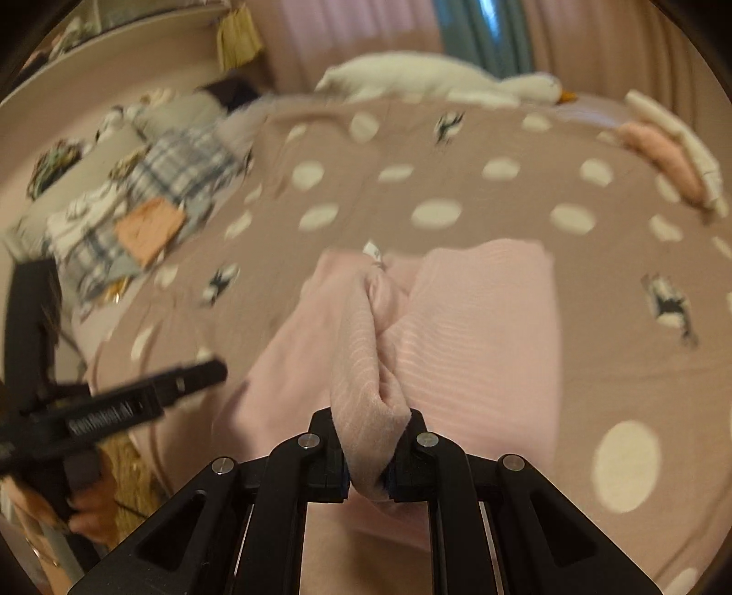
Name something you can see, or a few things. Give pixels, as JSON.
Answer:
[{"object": "pink garment", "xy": [481, 330]}]

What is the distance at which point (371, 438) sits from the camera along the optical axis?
7.8 cm

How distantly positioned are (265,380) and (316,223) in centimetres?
30.6

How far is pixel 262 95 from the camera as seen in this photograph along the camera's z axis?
114.2 centimetres

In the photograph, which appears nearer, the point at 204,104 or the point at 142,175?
the point at 142,175

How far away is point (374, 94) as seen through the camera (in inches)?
23.13

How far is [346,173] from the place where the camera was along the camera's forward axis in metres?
0.542

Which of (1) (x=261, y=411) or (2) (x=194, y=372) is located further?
(1) (x=261, y=411)

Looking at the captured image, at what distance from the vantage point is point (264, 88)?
1235 millimetres

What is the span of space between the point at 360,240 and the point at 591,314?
0.941 feet

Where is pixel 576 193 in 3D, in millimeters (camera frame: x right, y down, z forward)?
(340, -196, 330)

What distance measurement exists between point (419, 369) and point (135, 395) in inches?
5.49

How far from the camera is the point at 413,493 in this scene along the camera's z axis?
6.7 centimetres

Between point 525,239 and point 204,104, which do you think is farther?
point 204,104

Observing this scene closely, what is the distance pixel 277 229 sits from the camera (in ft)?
1.498

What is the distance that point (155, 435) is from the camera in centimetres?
21.2

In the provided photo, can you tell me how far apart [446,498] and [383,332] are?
0.367 ft

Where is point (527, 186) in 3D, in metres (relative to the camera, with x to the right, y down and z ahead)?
(0.263, -0.207, 0.368)
